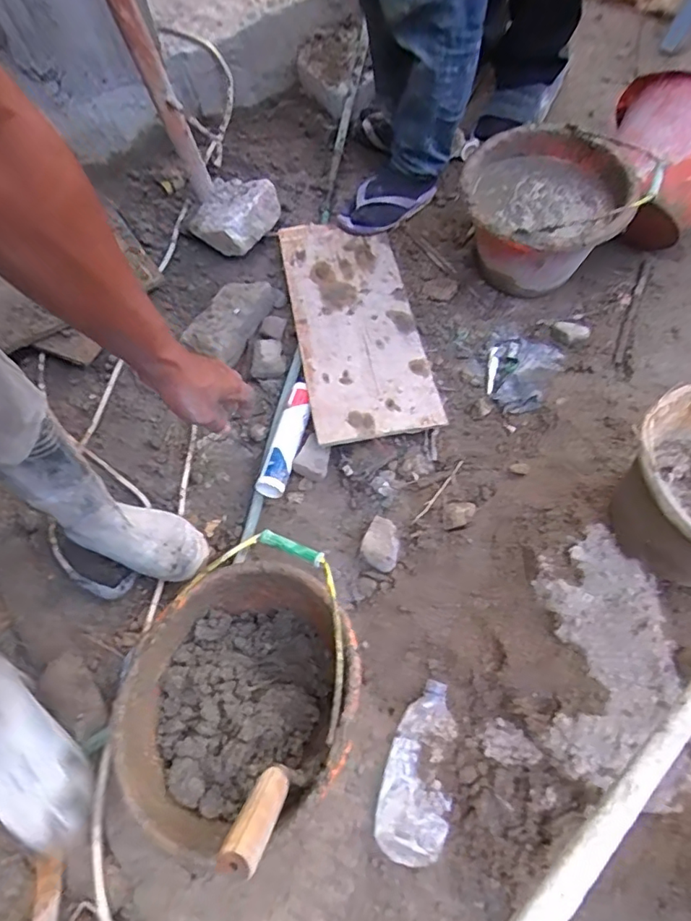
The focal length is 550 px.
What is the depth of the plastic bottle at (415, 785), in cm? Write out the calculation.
Opposite edges: (430, 679), (410, 868)
Physical span ~ 25.8 cm
Span in pixels = sqrt((430 - 410)**2 + (868 - 679)**2) = 190 px
Depth = focal length * physical span / span in pixels = 550 * 25.8 / 190 = 74.7 cm
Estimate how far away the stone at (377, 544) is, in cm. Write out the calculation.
Opposite edges: (379, 516), (380, 572)
Physical span ~ 9.2 cm
Span in pixels = sqrt((380 - 379)**2 + (572 - 516)**2) = 56 px
Depth = focal length * physical span / span in pixels = 550 * 9.2 / 56 = 90.4 cm
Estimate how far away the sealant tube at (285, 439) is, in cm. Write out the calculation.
Opposite edges: (305, 383), (263, 496)
Physical span ~ 21.5 cm
Span in pixels = sqrt((305 - 263)**2 + (496 - 383)**2) = 121 px
Depth = focal length * physical span / span in pixels = 550 * 21.5 / 121 = 97.7 cm
